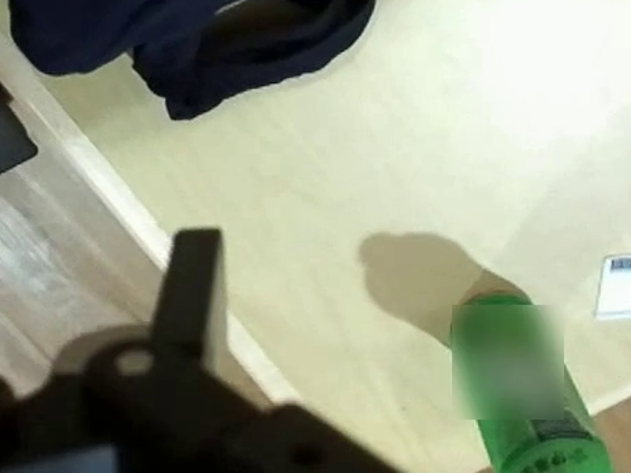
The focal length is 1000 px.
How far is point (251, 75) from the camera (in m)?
0.586
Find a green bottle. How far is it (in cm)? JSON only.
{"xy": [516, 384], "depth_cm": 62.4}
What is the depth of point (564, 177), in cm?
66.8
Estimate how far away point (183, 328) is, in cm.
12.6
